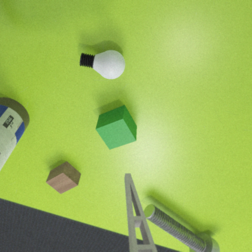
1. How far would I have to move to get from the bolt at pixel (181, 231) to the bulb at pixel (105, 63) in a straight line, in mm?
246 mm
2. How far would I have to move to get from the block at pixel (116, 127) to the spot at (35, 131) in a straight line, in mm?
104 mm
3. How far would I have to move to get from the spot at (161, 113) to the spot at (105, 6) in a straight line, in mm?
114 mm
